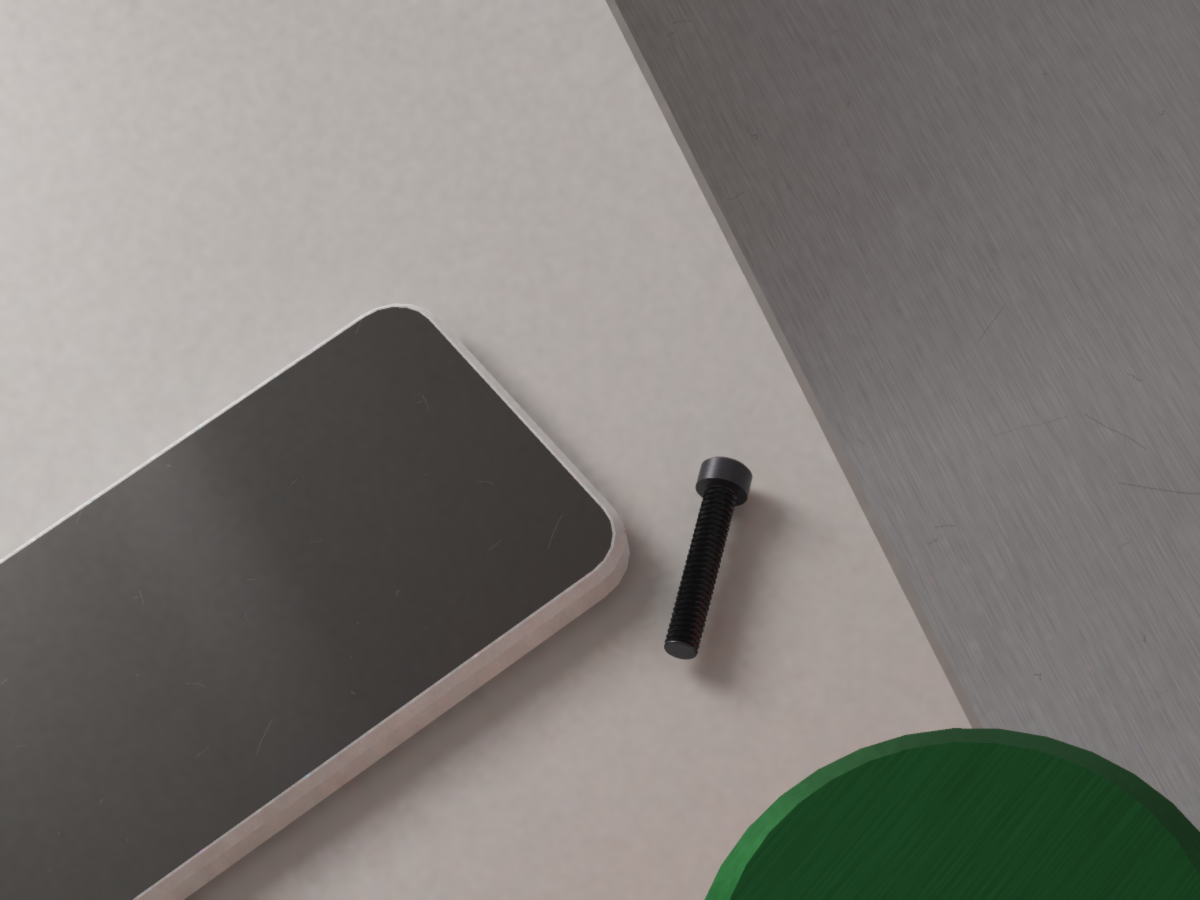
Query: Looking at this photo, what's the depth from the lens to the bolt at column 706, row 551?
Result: 51.4 cm.
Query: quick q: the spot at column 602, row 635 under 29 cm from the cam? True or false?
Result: False.
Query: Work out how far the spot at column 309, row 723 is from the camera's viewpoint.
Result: 50.7 cm.
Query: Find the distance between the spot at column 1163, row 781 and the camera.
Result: 150.7 cm.
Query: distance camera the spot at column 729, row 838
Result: 49.3 cm.
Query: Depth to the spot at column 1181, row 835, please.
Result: 35.0 cm.
